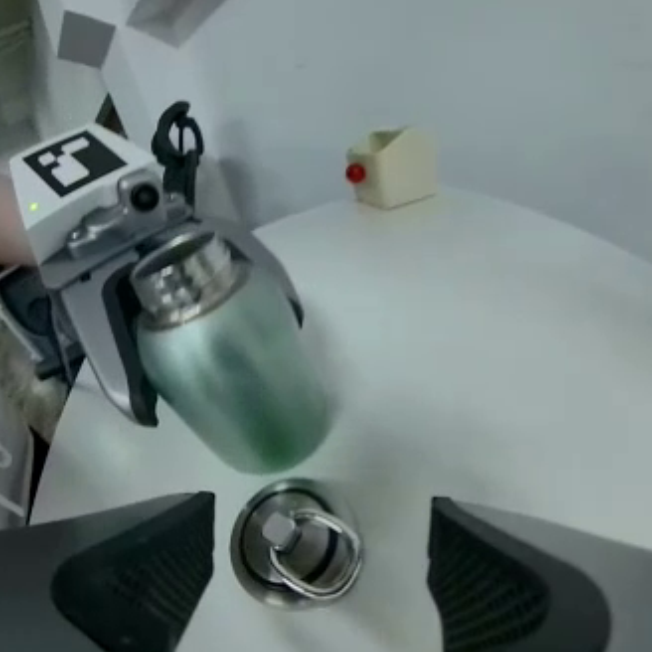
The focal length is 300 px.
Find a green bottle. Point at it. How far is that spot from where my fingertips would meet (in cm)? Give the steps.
Where the fingertips would meet: at (307, 495), depth ≈ 10.7 cm
Green bottle: at (217, 330), depth ≈ 10.1 cm
Ahead = object depth − fingertip depth = 10.1 − 10.7 = -0.6 cm
Right of the fingertips ≈ -3.1 cm
Down from the fingertips ≈ -6.1 cm
Distance = √(ahead² + right² + down²) = √((-0.6)² + (-3.1)² + (-6.1)²) = 6.9 cm
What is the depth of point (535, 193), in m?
0.489
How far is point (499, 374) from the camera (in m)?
0.180
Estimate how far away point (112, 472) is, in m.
0.202
